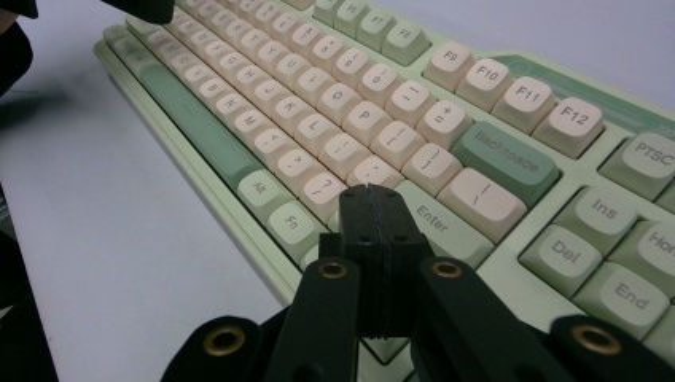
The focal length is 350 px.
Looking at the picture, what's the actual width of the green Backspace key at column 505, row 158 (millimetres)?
18 mm

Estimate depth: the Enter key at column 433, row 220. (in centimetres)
12.5 cm

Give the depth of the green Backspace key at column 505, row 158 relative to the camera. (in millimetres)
127 mm

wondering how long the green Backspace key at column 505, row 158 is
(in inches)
1.4 in

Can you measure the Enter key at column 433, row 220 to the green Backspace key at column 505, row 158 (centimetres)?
3.6 cm

